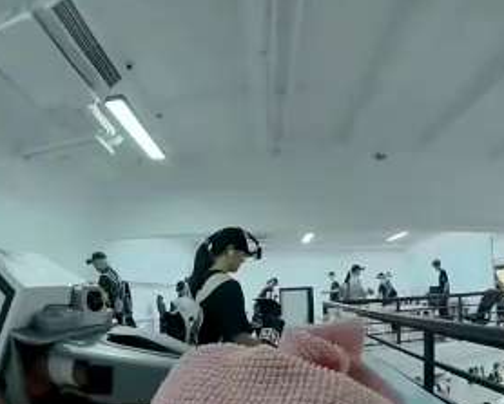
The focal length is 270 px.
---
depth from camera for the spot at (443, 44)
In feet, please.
8.0 feet
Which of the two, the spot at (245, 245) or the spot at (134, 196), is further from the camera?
the spot at (134, 196)
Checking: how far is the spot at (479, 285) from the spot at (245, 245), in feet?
19.7 feet
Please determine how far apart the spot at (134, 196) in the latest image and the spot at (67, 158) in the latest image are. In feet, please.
4.1 feet
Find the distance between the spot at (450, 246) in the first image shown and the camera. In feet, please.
16.3 feet
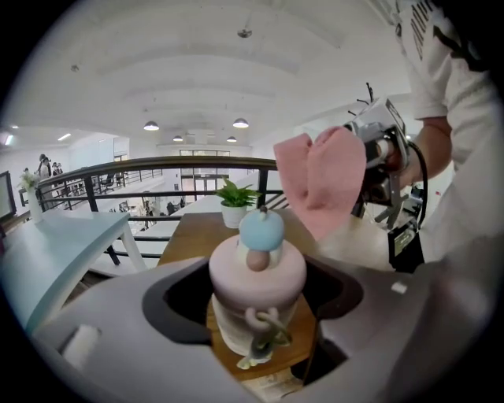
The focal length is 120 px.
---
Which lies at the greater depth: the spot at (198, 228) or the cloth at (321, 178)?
the spot at (198, 228)
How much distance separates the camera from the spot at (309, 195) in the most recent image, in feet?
0.4 feet
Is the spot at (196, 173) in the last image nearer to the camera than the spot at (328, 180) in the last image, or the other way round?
the spot at (328, 180) in the last image
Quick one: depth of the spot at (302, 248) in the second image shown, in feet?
1.2 feet
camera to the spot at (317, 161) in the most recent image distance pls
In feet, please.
0.3 feet
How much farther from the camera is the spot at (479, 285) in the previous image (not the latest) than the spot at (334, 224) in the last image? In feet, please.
14.6 feet
